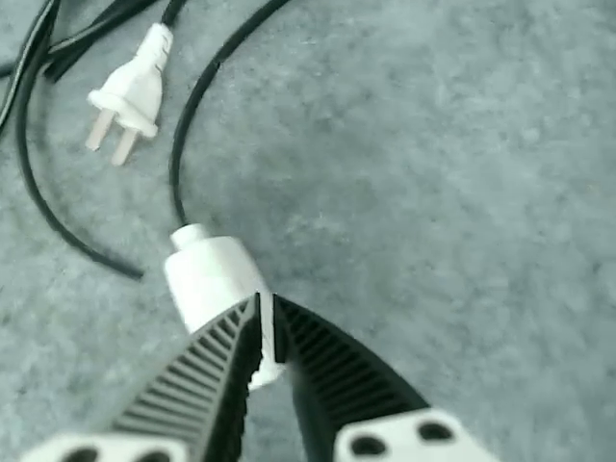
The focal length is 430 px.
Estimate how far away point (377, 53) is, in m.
0.172
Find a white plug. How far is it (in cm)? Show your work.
Position in the image: (129, 98)
Edges: (101, 88), (161, 98)
Span in the image = √((161 - 101)² + (98 - 88)²) = 61 px
Physical span ≈ 2.2 cm
Depth = focal length · physical span / span in the image = 430 · 2.2 / 61 = 15.5 cm
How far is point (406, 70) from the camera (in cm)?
17.2
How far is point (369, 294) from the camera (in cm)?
16.6
